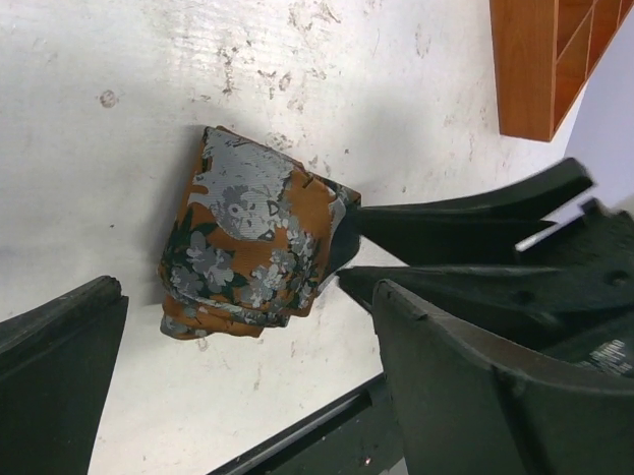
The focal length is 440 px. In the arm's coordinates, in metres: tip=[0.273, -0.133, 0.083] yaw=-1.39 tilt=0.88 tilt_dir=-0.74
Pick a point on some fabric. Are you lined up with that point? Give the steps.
Fabric: at (262, 238)
Spot straight below the gripper: (134, 225)
Offset right in the picture ≈ 0.033 m
Offset up in the picture ≈ 0.000 m
Picture right, in the arm's axes = (cos(yaw), sin(yaw)) = (cos(-1.39), sin(-1.39)) = (0.180, -0.984)
Picture up, in the arm's axes = (-sin(yaw), cos(yaw)) = (0.984, 0.180)
Move = offset right × picture right + offset up × picture up = 0.033 × (0.180, -0.984) + 0.000 × (0.984, 0.180) = (0.006, -0.032) m
Target = tip + move = (0.273, -0.133) + (0.006, -0.032) = (0.279, -0.165) m
Distance to move = √(0.006² + (-0.032)²) = 0.033 m
Lined up (within 0.02 m)? 0.033 ≥ 0.02, so no
